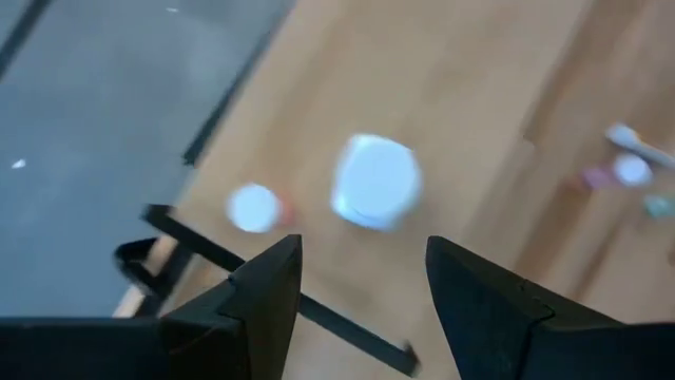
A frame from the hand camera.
Q1. Is the white cap located at column 254, row 205 left or right of the robot hand?
A1. left

Q2. how much further forward from the fingertips to the white cap located at column 254, row 205
Report lengths in cm. Leave out the unit.
A2. 7.7

